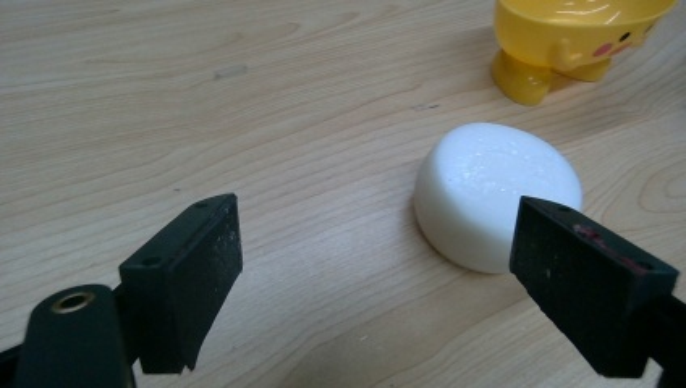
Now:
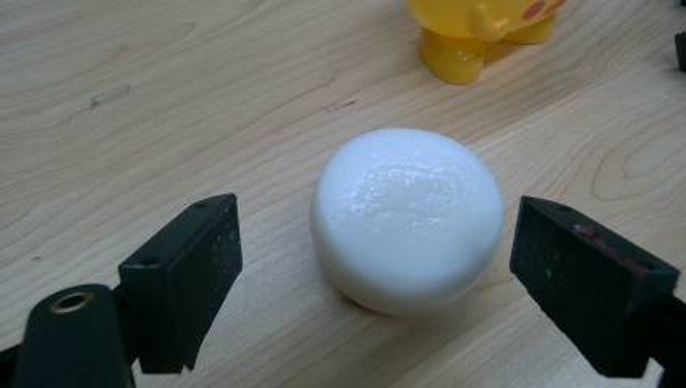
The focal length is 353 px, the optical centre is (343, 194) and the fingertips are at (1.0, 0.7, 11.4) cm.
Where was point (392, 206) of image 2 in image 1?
[496, 178]
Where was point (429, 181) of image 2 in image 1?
[524, 165]
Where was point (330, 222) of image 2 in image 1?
[448, 182]
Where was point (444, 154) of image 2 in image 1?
[534, 147]
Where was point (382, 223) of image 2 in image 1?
[489, 189]
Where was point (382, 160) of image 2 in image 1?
[486, 144]
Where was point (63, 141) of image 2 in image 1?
[193, 102]
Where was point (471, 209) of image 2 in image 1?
[557, 188]
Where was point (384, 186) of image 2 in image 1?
[489, 163]
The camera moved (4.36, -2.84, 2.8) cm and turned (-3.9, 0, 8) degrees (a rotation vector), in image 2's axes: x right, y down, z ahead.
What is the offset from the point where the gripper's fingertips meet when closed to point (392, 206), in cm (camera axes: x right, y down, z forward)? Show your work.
Same point in image 1: (496, 178)
Lens distortion: small
With the camera's turn undone = (496, 178) rotated by (3.9, 0, -8) degrees = (492, 133)
Disparity in x = 492 - 392 = 100 px
Pixels from centre = 492 - 343 = 149 px
Depth = (focal length × move right - pixels from centre × move ahead) / disparity = (353 × 4.36 - 149 × 2.8) / 100 = (1539.08 - 417.2) / 100 = 1121.88 / 100 = 11.2 cm
Right of the camera = (x - centre x) × depth / focal length = (392 - 343) × 11.2 / 353 = 1.6 cm
Down from the camera = (y - centre y) × depth / focal length = (206 - 194) × 11.2 / 353 = 0.4 cm
From the fingertips = (right, down, depth) - fingertips = (1.6, 0.4, 11.2) - (1.0, 0.7, 11.4) = (0.6, -0.3, -0.2) cm
Would the fingertips close on that exact spot? yes
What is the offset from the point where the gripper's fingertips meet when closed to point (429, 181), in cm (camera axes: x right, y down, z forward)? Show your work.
Same point in image 1: (524, 165)
Lens distortion: small
With the camera's turn undone = (524, 165) rotated by (3.9, 0, -8) degrees = (518, 115)
Disparity in x = 518 - 429 = 89 px
Pixels from centre = 518 - 343 = 175 px
Depth = (focal length × move right - pixels from centre × move ahead) / disparity = (353 × 4.36 - 175 × 2.8) / 89 = (1539.08 - 490) / 89 = 1049.08 / 89 = 11.8 cm
Right of the camera = (x - centre x) × depth / focal length = (429 - 343) × 11.8 / 353 = 2.9 cm
Down from the camera = (y - centre y) × depth / focal length = (181 - 194) × 11.8 / 353 = -0.4 cm
From the fingertips = (right, down, depth) - fingertips = (2.9, -0.4, 11.8) - (1.0, 0.7, 11.4) = (1.9, -1.1, 0.4) cm
Would the fingertips close on that exact spot? maybe
